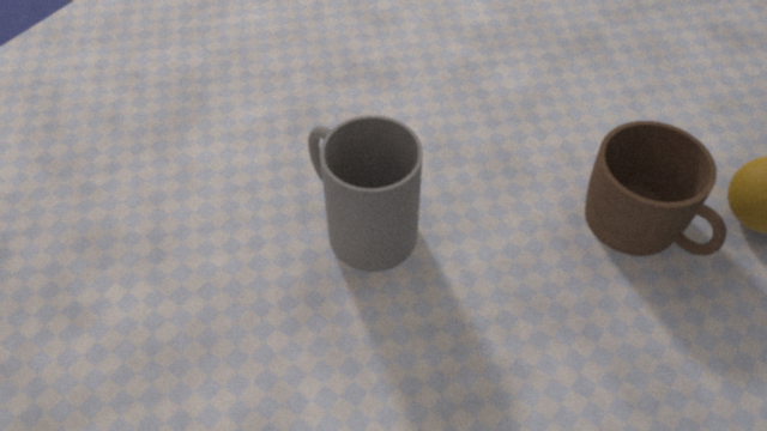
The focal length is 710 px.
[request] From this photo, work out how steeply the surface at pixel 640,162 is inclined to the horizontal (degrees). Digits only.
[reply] 85
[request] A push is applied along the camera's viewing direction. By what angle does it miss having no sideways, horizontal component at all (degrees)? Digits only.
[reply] 37
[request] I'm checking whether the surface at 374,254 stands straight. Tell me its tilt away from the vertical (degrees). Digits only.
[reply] 0
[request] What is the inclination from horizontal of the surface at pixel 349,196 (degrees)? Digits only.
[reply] 90
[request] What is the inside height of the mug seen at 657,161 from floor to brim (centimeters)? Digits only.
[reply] 7.3
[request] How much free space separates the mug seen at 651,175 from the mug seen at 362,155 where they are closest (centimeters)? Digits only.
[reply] 14.6
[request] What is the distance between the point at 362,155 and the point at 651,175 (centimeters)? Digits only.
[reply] 26.4
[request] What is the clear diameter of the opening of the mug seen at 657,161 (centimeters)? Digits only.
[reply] 8.4
